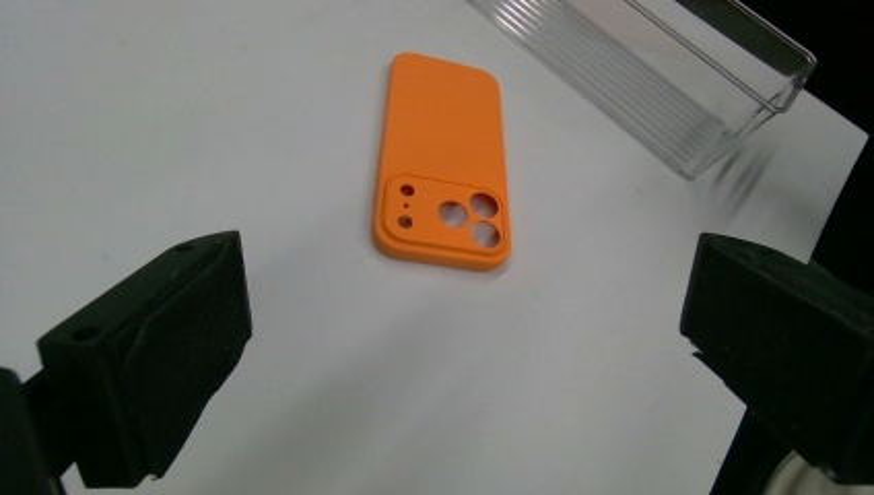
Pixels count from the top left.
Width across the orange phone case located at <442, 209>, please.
2.9 inches
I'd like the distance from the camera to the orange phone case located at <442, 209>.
9.7 inches
